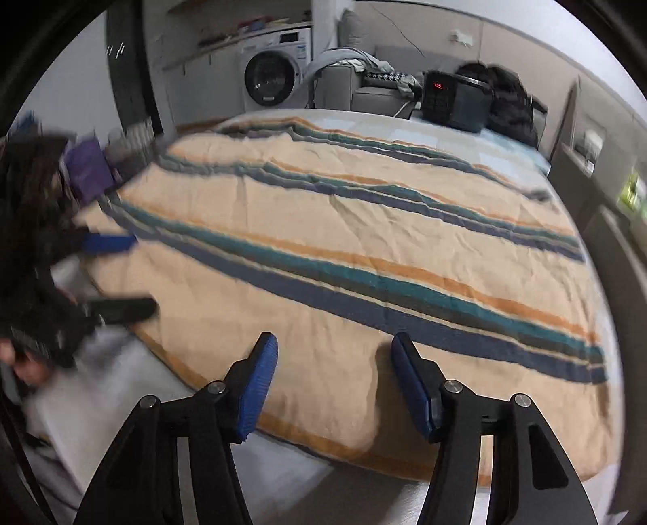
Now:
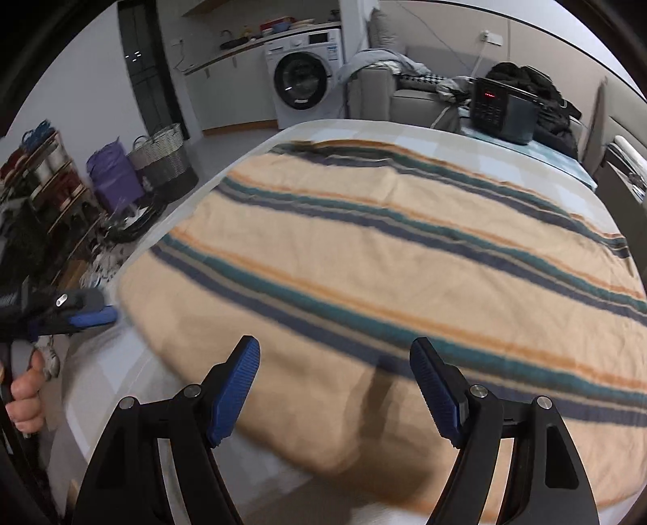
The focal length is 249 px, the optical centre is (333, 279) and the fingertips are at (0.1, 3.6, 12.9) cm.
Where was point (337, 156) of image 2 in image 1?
[252, 131]
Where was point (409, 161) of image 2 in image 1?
[306, 130]
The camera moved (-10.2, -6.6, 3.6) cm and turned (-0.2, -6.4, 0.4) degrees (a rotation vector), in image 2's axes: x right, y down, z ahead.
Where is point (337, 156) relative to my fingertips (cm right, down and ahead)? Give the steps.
Same point in image 1: (252, 131)
Lens distortion: too large to triangulate
Estimated depth ≈ 29.6 cm
Right of the camera ≈ 0.5 cm
Down from the camera ≈ -16.1 cm
From the fingertips = (right, down, depth) - fingertips = (0.5, -16.1, 29.6) - (0.1, 3.6, 12.9) = (0.4, -19.7, 16.7) cm
Is that point where the fingertips would close? no
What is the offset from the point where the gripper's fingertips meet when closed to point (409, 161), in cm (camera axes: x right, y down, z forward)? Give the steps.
Same point in image 1: (306, 130)
Lens distortion: too large to triangulate
Estimated depth ≈ 27.3 cm
Right of the camera ≈ 9.4 cm
Down from the camera ≈ -14.7 cm
From the fingertips = (right, down, depth) - fingertips = (9.4, -14.7, 27.3) - (0.1, 3.6, 12.9) = (9.3, -18.3, 14.4) cm
Is that point where the fingertips would close? no
